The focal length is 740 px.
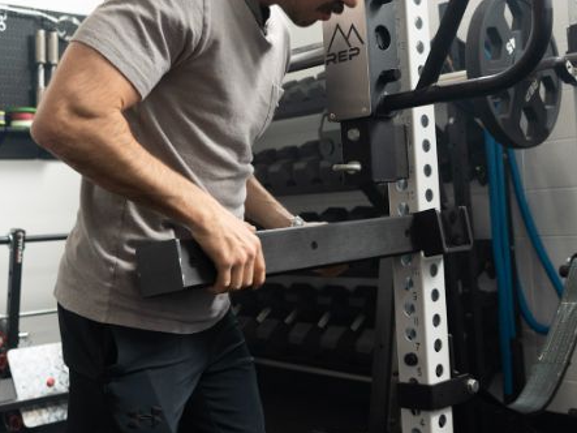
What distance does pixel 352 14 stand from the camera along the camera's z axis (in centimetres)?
128

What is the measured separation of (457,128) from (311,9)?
185 cm

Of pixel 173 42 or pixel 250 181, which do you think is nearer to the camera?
pixel 173 42

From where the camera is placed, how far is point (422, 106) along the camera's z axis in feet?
4.27

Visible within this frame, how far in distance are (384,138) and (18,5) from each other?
3019 mm

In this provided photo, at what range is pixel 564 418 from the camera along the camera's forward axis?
122 inches

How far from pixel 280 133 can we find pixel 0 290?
5.71 ft

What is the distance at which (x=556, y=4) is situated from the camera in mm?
3154

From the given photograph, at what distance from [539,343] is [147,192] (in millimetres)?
2549

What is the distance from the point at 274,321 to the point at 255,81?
248 cm

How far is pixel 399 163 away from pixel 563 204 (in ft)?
6.70

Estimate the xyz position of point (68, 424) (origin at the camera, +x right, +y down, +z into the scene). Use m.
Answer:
(-0.38, 0.36, 1.28)

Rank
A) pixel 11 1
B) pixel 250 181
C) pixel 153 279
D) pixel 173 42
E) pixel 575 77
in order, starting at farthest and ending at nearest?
pixel 11 1
pixel 575 77
pixel 250 181
pixel 173 42
pixel 153 279

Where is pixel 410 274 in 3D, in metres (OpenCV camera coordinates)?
(0.21, 0.10, 1.33)

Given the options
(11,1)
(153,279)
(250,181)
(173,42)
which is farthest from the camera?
(11,1)

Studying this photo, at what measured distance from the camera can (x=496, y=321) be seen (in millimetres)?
3133

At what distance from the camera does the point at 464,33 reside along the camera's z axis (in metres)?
3.37

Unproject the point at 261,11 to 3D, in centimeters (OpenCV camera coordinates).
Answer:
(-5, -36, 129)

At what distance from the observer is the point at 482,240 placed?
319cm

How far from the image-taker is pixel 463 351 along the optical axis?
290cm

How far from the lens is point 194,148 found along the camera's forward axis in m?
1.26

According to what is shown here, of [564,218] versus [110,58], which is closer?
[110,58]

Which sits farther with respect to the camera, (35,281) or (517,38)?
(35,281)
